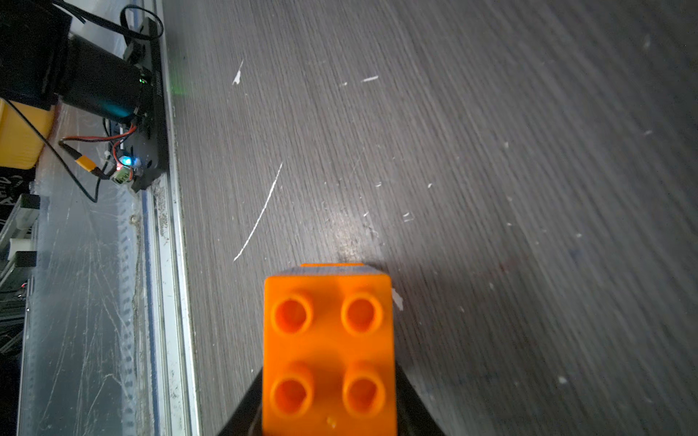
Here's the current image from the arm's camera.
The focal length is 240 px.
Please compare pixel column 107, row 278 and pixel column 286, row 131 and say which is nearer to the camera.
=> pixel column 286, row 131
Depth check: is pixel column 451, row 204 in front of pixel column 98, row 255 from the camera's point of view? (yes/no)
=> yes
Any idea how far pixel column 201, row 26 is from pixel column 451, row 204 (centimetres)?
=> 30.1
